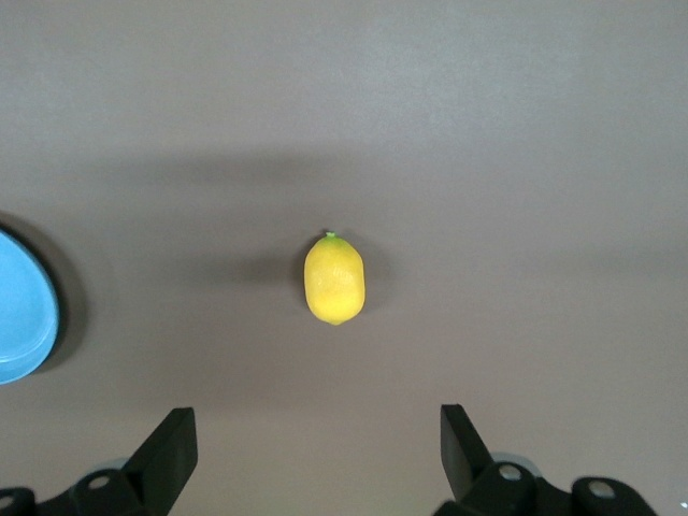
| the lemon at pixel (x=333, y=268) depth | 15.3 in |
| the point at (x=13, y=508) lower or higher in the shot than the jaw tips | lower |
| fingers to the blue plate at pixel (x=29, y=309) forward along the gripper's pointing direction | 11.3 in |
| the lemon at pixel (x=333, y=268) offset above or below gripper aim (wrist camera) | 1.0 in up |
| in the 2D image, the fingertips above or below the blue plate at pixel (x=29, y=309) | below |
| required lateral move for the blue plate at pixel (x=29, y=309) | left |
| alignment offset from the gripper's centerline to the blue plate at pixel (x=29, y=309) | 13.0 in left, 1.1 in down |
